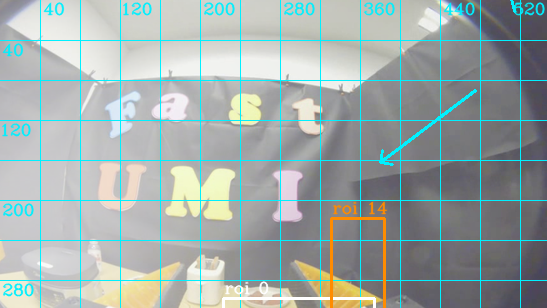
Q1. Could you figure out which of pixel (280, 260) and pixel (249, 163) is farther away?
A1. Pixel (249, 163).

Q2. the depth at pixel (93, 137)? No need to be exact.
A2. 95 centimetres.

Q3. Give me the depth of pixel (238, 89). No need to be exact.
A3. 136 centimetres.

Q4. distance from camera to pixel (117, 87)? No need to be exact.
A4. 113 centimetres.

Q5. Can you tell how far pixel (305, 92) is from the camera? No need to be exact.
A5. 145 centimetres.

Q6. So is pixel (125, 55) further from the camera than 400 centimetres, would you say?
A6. No.

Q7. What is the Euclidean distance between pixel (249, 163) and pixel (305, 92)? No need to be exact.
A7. 75 centimetres.

